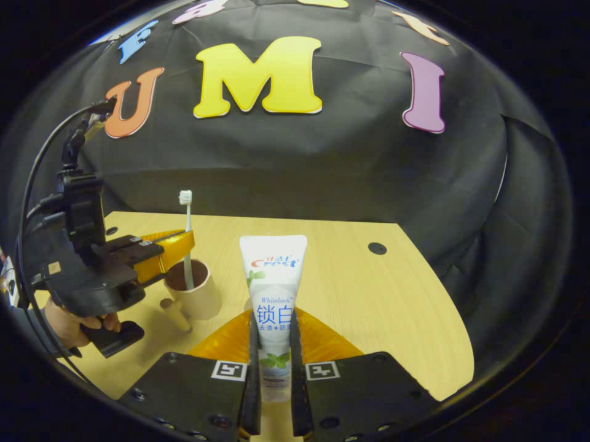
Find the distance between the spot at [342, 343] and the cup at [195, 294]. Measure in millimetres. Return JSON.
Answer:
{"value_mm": 242}
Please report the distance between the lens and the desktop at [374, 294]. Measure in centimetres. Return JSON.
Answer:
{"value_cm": 39.2}
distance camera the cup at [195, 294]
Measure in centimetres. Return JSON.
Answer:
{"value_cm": 24.8}
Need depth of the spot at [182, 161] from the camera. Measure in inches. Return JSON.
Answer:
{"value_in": 22.6}
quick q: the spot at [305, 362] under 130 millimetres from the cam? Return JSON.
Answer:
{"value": true}
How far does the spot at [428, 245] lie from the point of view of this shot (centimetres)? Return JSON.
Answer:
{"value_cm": 65.3}
